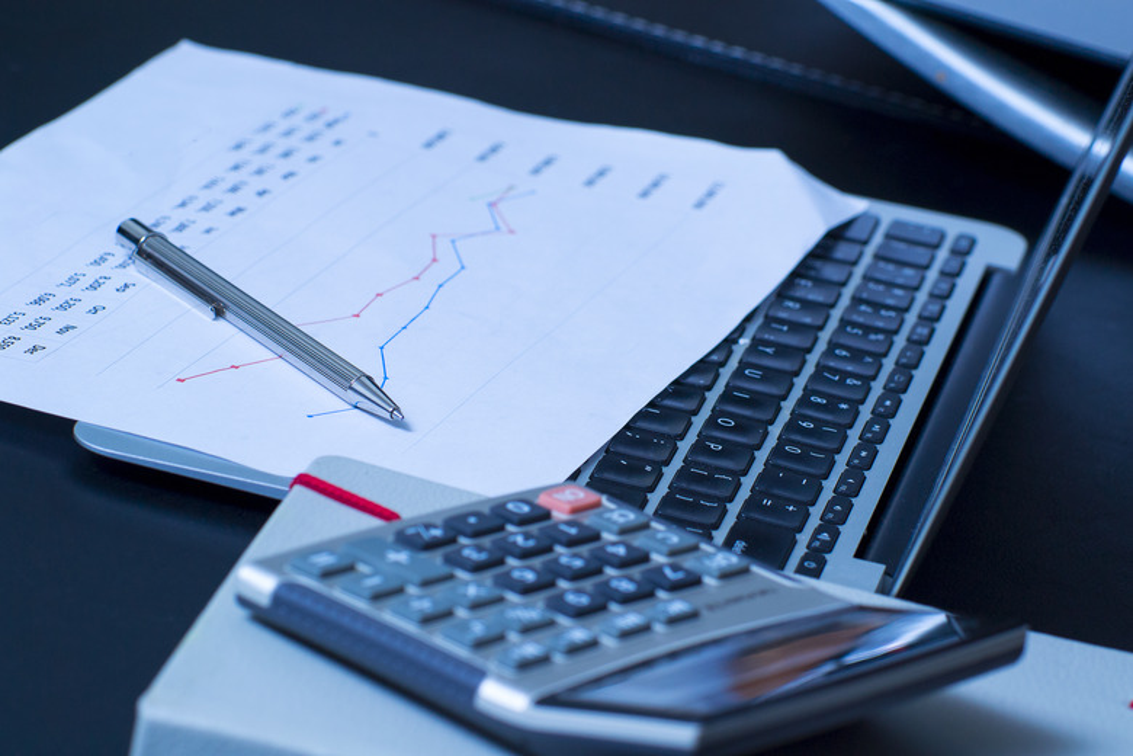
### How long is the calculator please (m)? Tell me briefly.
In the real world, the longest dimension of the calculator is about 0.165 m.

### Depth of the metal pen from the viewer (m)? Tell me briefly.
From where the picture was taken, the metal pen is about 0.606 m away.

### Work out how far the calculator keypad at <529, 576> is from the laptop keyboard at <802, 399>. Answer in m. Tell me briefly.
The distance from the calculator keypad at <529, 576> to the laptop keyboard at <802, 399> is 0.186 m.

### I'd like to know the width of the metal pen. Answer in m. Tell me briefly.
The physical width of the metal pen comes out to 0.010 m.

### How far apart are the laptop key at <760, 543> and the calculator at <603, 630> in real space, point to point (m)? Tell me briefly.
As the crow flies, the laptop key at <760, 543> to the calculator at <603, 630> is 0.122 m.

